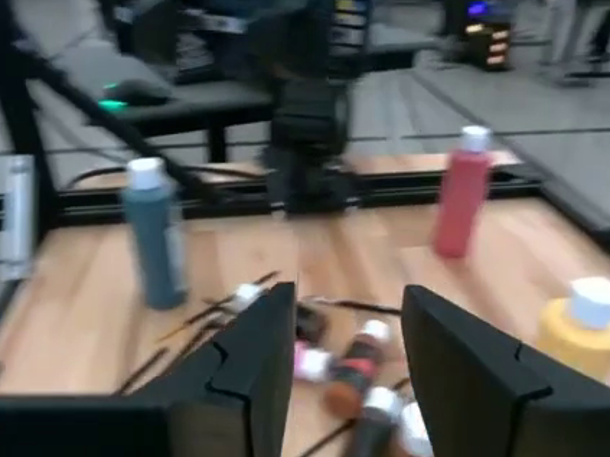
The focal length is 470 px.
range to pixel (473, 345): 74 mm
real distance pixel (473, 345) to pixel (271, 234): 564 mm
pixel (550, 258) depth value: 602 mm
